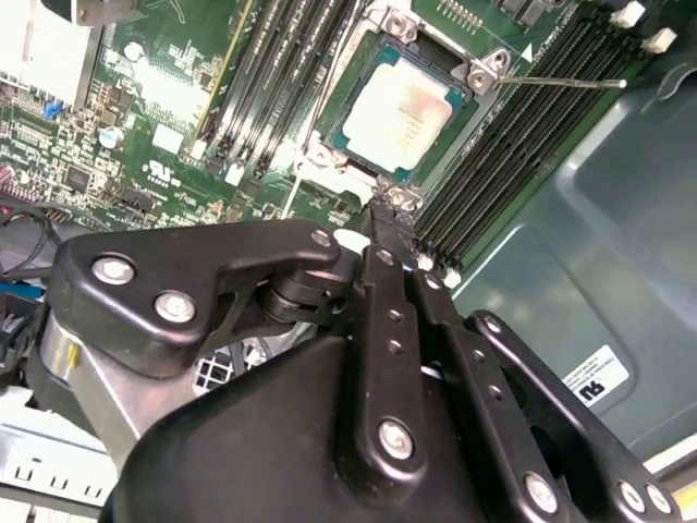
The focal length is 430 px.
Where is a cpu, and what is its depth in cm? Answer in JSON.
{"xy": [408, 100], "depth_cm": 20.3}
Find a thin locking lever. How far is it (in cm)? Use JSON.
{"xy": [561, 82], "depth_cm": 16.2}
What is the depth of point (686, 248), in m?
0.15
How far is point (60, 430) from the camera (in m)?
0.23
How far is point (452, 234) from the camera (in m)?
0.25
